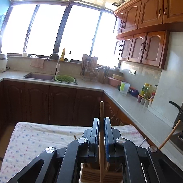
- Estimate the extra distance from the camera to the counter @ (139, 108) compared with the flower-print cloth @ (38, 138).
1) 1.08 metres
2) 0.53 metres
3) 0.26 metres
- 2
- Estimate the extra distance from the camera to the surface at (44, 66) compared with the surface at (76, 158).
1) 0.94 metres
2) 1.50 metres
- 2
- Estimate the extra distance from the camera to the jug @ (125, 88) compared with the wooden utensil holder @ (93, 177).
1) 0.69 metres
2) 1.04 metres
3) 0.45 metres
4) 1.58 metres
- 2
